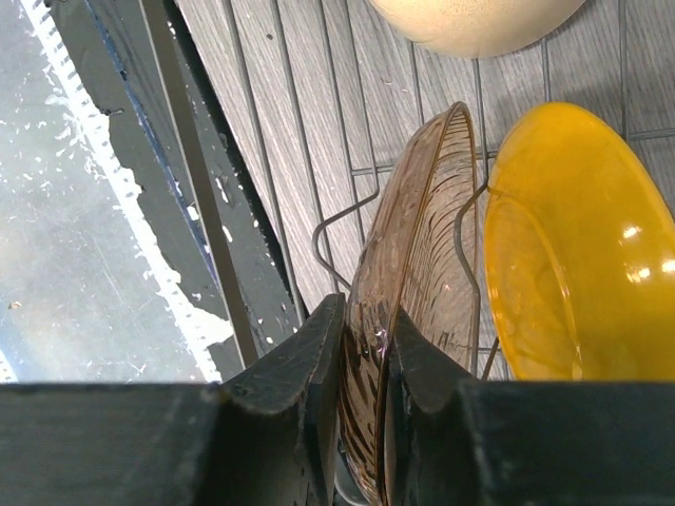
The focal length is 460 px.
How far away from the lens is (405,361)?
89 mm

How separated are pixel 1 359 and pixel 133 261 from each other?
334 millimetres

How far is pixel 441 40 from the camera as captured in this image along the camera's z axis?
183mm

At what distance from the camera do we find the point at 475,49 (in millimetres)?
183

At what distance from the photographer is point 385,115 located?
0.259 m

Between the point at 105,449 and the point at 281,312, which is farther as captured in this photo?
the point at 281,312

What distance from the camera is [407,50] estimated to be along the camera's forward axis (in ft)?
0.793

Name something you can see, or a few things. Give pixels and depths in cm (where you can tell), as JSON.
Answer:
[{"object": "ribbed amber glass plate", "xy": [427, 211]}, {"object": "yellow dish", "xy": [596, 253], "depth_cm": 12.2}]

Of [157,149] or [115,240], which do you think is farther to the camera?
[115,240]

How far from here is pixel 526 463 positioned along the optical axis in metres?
0.030

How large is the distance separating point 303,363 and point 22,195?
473 millimetres

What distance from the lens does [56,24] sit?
0.356 meters

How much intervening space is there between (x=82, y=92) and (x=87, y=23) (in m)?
0.051

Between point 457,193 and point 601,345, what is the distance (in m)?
0.071

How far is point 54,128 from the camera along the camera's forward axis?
0.397 m

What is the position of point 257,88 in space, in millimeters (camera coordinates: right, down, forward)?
(-50, -105, 294)

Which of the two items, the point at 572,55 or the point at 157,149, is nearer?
the point at 572,55

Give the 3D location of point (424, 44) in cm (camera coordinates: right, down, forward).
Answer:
(3.8, -9.0, 19.4)
